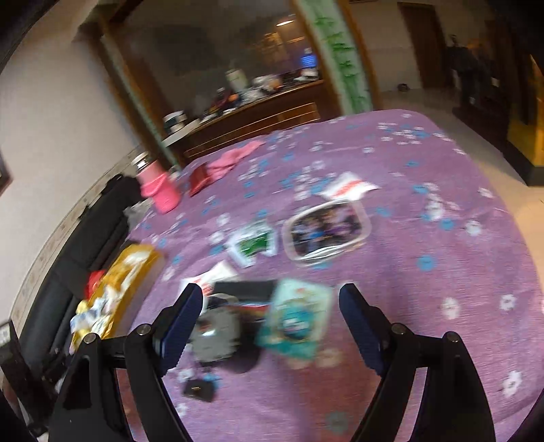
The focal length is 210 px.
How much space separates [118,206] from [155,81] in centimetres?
103.9

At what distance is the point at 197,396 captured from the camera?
0.162 m

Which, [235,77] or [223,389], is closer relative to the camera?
[223,389]

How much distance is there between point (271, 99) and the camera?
3.289 feet

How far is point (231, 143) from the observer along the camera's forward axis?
124.2cm

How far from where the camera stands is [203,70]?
1092mm

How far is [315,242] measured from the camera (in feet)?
0.774

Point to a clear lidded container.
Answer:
[326, 231]

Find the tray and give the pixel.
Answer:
[136,269]

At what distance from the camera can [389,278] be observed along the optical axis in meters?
0.187

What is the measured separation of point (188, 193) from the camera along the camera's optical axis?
1.903ft

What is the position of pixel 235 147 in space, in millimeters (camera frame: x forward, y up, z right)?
(674, 279, -124)

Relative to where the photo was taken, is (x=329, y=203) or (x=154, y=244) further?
(x=154, y=244)

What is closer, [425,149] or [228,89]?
[425,149]

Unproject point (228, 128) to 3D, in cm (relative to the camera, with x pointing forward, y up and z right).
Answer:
(118.3, 63.0, -26.7)

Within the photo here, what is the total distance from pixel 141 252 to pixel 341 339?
0.422 meters

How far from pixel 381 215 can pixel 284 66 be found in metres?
1.210

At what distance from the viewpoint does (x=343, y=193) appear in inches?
11.90

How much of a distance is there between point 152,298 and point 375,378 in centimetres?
34.6
